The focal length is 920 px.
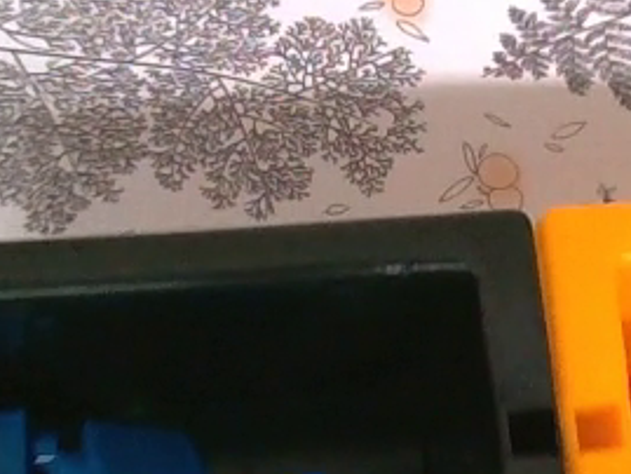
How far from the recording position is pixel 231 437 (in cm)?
20.1

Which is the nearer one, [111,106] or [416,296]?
[416,296]

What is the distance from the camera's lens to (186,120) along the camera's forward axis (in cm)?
23.5

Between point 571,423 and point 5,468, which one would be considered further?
point 5,468

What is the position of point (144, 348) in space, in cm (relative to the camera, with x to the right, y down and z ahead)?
(-2.9, 1.9, 15.8)

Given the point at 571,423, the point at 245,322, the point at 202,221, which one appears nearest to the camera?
the point at 571,423

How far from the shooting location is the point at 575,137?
233 millimetres

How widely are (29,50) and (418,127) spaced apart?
100 millimetres

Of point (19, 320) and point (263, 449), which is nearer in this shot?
point (19, 320)

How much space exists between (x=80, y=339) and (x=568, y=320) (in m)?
0.078

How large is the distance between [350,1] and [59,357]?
0.133 meters

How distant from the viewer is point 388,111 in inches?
9.30

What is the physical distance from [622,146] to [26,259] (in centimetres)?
15.5

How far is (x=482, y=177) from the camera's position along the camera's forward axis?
22.9cm

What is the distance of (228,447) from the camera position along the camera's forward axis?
0.200 m

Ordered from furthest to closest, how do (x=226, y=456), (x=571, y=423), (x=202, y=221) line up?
(x=202, y=221)
(x=226, y=456)
(x=571, y=423)

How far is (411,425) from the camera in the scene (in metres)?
0.201

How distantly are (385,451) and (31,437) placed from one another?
7.5 centimetres

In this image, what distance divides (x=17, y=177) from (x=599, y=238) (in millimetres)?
148

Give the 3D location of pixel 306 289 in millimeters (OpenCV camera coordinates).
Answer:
(-1, 8, 139)

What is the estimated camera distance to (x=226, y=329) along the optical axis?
15.2cm

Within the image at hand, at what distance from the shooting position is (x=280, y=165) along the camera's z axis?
0.757ft

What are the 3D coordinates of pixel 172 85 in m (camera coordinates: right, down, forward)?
(-0.036, -0.037, 0.239)
